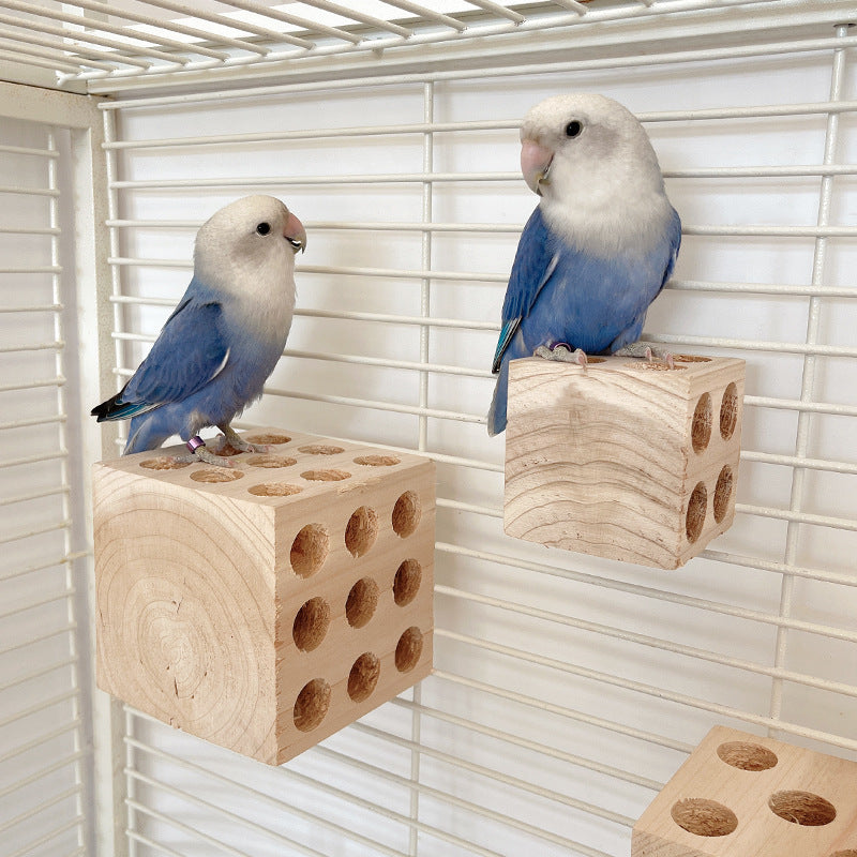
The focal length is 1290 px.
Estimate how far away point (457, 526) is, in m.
0.630
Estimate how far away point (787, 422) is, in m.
0.532
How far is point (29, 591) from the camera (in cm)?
72.8
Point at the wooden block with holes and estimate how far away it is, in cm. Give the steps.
Location: (264, 587)
Endpoints: (96, 613), (431, 565)
Span in the image = sqrt((431 - 96)^2 + (613 - 565)^2) = 338 px
Actual span: about 14.0 cm
Distance from the camera = focal length * actual span / span in the image = 1290 * 14.0 / 338 = 53.4 cm
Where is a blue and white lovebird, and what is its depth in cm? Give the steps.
Location: (585, 239)
Endpoints: (498, 432), (611, 101)
Span in the image = sqrt((611 - 498)^2 + (432 - 101)^2) = 350 px
Actual span: about 13.3 cm
Distance from the camera = focal length * actual span / span in the image = 1290 * 13.3 / 350 = 49.0 cm
